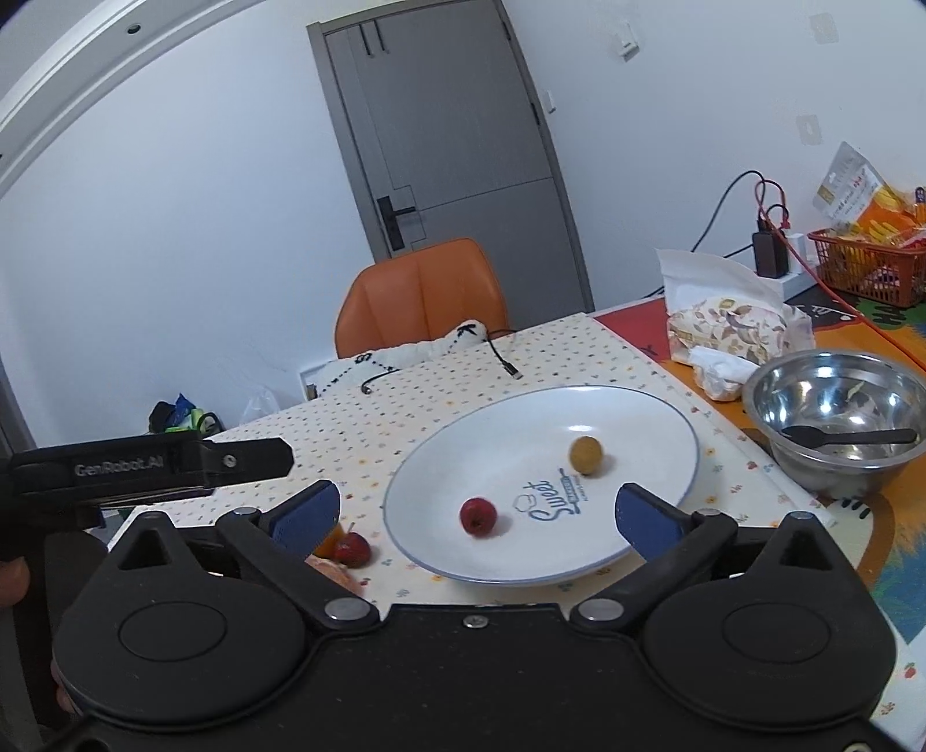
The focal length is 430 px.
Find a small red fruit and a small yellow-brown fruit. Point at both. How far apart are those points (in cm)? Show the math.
Small red fruit: at (478, 515), depth ≈ 26.6 cm
Small yellow-brown fruit: at (587, 456), depth ≈ 28.6 cm
Difference across the image ≈ 8.2 cm
Depth difference = 28.6 - 26.6 = 2.0 cm
Straight-line distance = √(difference across the image² + depth difference²) = √(8.2² + 2.0²) = 8.4 cm
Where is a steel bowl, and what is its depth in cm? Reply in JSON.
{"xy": [836, 416], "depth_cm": 23.0}
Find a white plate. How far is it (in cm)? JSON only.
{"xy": [649, 422], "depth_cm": 29.0}
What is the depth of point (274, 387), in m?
1.877
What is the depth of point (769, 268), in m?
0.504
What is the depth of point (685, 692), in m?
0.037
